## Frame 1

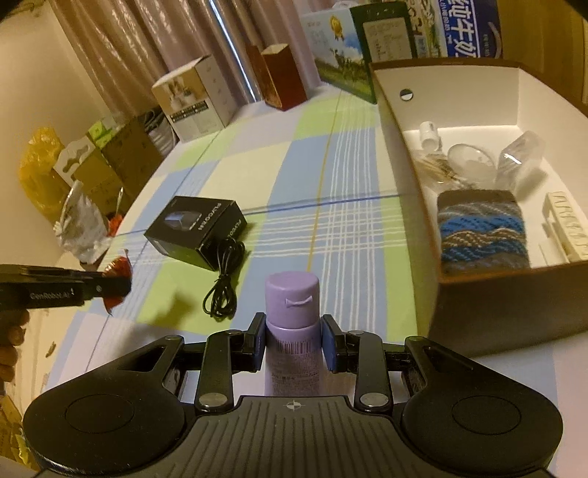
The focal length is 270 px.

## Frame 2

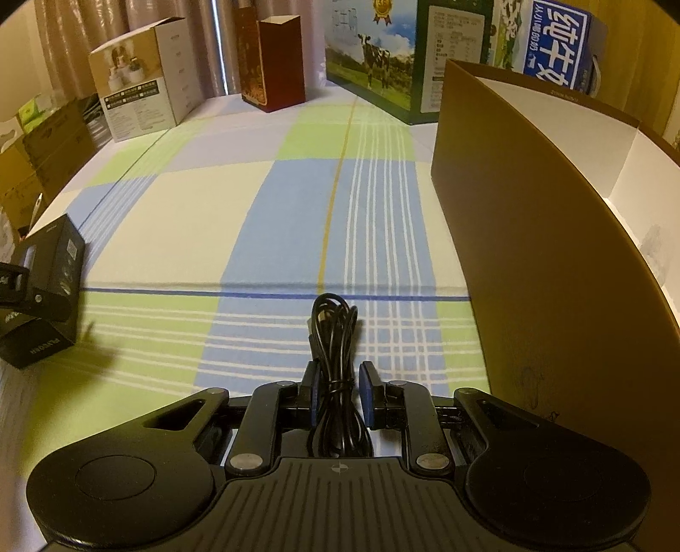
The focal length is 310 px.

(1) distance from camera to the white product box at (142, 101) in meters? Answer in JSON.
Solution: {"estimate_m": 0.351}
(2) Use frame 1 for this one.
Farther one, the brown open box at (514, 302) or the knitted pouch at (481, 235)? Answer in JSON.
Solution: {"estimate": "knitted pouch"}
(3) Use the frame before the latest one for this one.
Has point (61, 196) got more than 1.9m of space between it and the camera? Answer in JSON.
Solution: {"estimate": false}
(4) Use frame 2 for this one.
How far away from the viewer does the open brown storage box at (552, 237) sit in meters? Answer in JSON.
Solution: {"estimate_m": 0.098}
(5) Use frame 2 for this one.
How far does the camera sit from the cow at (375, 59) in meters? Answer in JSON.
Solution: {"estimate_m": 0.342}
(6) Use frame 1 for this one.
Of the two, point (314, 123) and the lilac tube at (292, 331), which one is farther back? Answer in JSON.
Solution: {"estimate": "point (314, 123)"}
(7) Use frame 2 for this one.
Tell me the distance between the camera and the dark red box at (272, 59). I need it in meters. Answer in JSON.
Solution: {"estimate_m": 0.334}
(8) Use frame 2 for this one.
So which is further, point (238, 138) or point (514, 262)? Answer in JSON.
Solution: {"estimate": "point (238, 138)"}
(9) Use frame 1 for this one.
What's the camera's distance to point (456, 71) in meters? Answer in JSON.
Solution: {"estimate_m": 0.264}
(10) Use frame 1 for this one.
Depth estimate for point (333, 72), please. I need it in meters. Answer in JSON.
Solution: {"estimate_m": 0.525}
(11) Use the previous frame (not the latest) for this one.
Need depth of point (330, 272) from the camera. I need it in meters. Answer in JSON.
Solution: {"estimate_m": 0.260}
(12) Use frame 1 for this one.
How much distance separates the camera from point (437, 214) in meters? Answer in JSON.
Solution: {"estimate_m": 0.236}
